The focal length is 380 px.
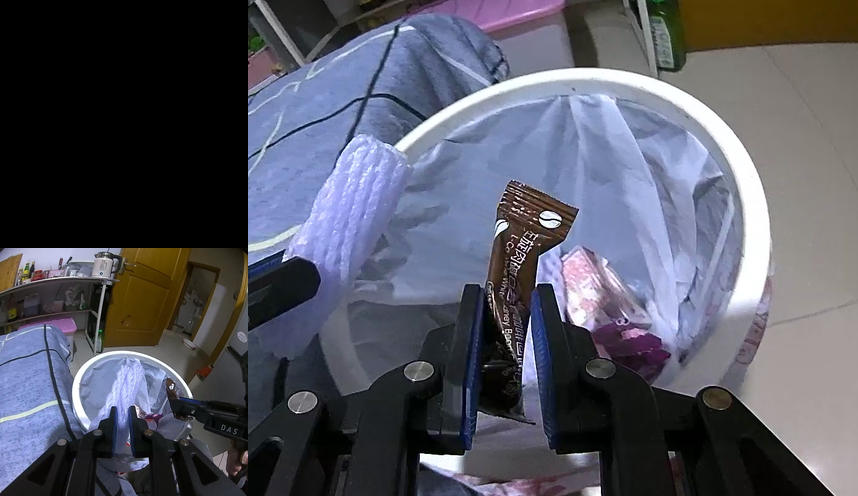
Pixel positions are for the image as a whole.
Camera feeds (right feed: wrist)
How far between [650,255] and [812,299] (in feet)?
1.70

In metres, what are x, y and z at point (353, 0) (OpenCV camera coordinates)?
(-0.658, -0.832, 0.958)

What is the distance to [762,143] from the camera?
788 mm

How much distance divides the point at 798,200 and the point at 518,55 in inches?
28.92

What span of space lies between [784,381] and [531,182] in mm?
555

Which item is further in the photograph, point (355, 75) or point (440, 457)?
point (355, 75)

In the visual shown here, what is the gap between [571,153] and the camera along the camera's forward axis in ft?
0.89

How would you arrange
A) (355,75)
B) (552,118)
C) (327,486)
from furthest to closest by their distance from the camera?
1. (355,75)
2. (552,118)
3. (327,486)

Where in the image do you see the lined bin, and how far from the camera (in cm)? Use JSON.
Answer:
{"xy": [747, 219], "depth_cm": 14.6}

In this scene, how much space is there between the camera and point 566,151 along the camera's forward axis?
0.27 m

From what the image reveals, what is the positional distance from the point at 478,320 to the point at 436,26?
0.47 m

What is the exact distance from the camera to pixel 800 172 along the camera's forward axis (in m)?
0.72

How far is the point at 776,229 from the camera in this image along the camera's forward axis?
0.68m

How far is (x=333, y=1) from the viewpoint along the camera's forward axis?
3.038 feet

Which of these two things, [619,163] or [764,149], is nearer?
[619,163]

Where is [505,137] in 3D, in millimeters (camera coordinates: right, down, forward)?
(-33, -80, 267)

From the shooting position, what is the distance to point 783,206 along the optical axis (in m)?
0.69

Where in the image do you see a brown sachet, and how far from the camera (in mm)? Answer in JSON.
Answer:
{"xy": [516, 270], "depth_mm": 123}
